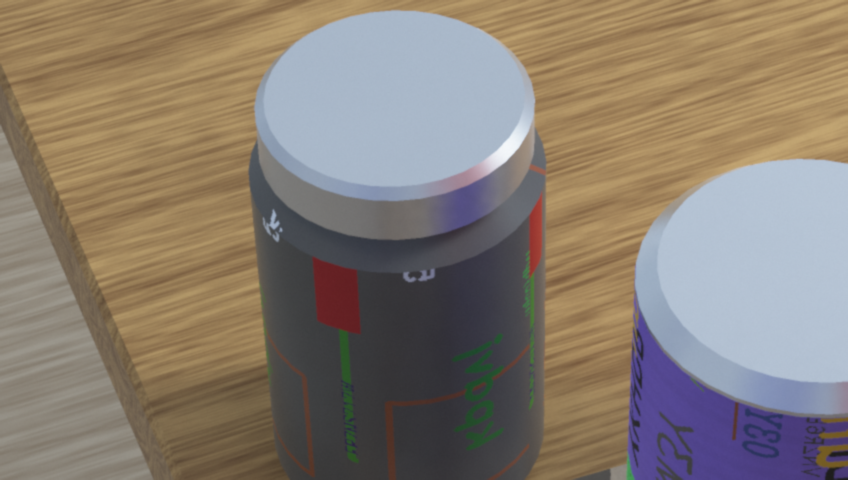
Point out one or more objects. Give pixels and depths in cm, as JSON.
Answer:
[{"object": "jar", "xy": [401, 252], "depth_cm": 56.0}]

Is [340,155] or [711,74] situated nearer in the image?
[340,155]

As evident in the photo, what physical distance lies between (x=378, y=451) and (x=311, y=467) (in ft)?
0.074

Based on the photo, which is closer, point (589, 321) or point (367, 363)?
point (367, 363)

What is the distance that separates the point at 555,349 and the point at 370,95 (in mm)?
120

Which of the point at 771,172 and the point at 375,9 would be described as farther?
the point at 375,9

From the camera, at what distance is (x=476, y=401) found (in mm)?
594

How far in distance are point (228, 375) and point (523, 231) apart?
118 millimetres

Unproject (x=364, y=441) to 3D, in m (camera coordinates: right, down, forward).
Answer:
(-0.013, 0.044, 0.599)

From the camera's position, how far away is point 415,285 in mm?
563

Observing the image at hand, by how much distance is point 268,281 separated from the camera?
23.10 inches

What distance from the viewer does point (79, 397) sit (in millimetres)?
1831

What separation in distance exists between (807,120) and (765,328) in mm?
226

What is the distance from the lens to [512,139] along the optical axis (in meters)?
0.559

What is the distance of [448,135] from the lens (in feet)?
1.834

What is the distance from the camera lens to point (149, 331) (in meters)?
0.673

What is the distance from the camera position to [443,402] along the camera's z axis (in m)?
0.590

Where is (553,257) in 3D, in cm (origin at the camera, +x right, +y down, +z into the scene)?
(3.2, 0.4, 68.7)
